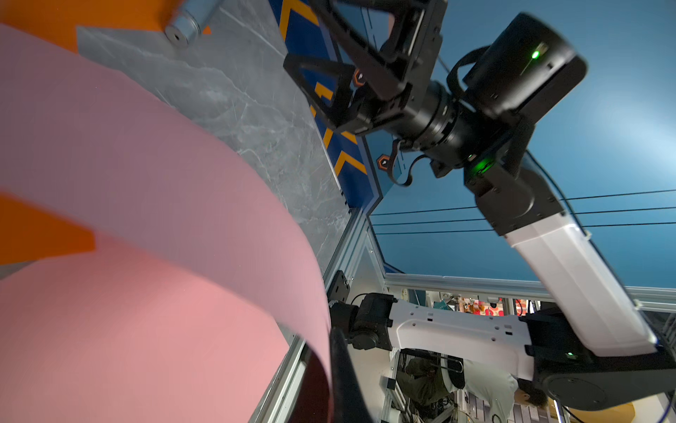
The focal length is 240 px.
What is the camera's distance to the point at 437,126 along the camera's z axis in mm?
224

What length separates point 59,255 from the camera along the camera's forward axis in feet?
0.627

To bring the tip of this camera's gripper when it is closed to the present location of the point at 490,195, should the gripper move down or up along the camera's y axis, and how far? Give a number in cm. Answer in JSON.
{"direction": "up", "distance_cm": 6.2}

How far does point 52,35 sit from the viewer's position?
0.197 meters

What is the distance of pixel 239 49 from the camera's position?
0.365 metres

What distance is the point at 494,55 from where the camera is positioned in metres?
0.210

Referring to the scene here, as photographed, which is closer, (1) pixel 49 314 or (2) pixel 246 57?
(1) pixel 49 314

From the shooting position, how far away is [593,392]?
26.3 cm

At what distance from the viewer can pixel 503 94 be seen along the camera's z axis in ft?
0.687

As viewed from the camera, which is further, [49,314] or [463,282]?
[463,282]

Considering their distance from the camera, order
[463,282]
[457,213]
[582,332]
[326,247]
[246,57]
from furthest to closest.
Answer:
[463,282] → [457,213] → [326,247] → [246,57] → [582,332]

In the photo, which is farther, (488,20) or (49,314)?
(488,20)

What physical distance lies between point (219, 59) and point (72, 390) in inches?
14.44

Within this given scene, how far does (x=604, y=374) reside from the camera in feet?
0.827

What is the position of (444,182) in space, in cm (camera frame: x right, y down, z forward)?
(27.6, -5.8, 57.3)

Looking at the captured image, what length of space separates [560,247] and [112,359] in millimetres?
433

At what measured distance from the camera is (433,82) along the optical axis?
0.712 feet

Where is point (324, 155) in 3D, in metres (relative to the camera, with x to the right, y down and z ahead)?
(-0.016, -0.114, 0.553)

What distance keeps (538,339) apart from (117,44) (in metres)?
0.592

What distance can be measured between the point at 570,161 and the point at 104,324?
72.7cm

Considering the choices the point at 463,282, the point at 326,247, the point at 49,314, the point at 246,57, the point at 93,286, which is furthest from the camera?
the point at 463,282

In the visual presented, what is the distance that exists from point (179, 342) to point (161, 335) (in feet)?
0.074

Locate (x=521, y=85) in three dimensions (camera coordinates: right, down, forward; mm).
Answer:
(163, -98, 203)

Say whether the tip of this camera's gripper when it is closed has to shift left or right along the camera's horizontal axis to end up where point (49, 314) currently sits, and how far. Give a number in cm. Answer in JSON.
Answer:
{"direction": "left", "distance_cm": 22.0}

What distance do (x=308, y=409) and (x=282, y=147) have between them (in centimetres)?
41.0

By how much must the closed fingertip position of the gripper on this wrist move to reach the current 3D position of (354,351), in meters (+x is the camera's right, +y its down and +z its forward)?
(0.061, 0.293, 0.510)

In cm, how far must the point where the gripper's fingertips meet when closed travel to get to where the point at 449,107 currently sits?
22.2
